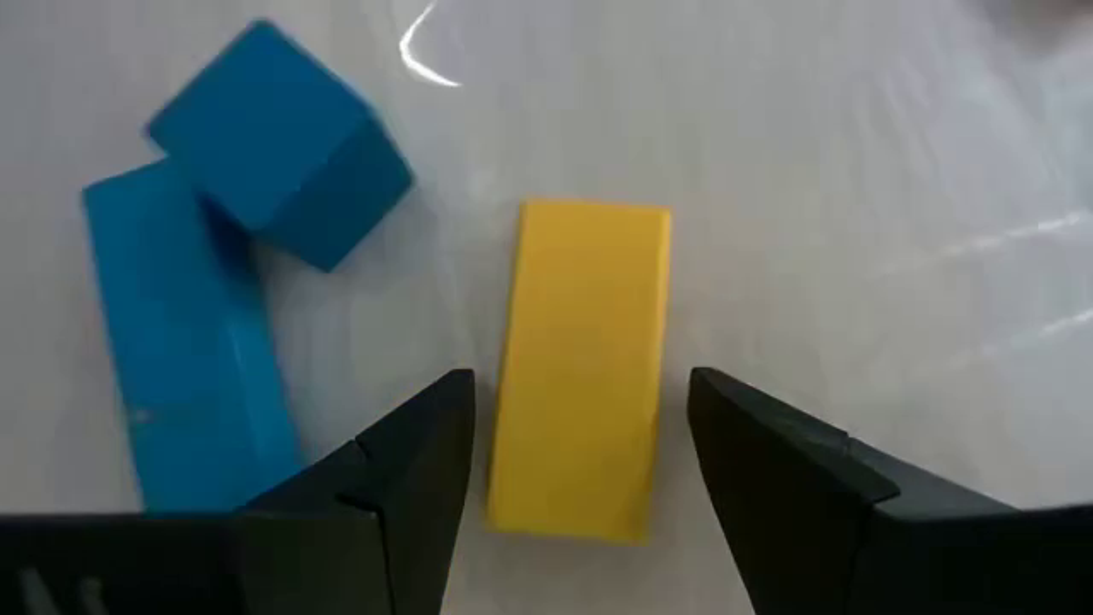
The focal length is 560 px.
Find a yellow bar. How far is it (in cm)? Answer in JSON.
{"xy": [588, 274], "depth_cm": 10.6}
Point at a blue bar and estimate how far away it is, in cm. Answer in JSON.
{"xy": [181, 357], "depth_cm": 9.5}
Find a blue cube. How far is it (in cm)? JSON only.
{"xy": [284, 146], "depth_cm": 9.1}
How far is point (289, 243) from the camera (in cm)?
9.8
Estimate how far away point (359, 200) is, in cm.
10.5
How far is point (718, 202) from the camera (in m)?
0.115
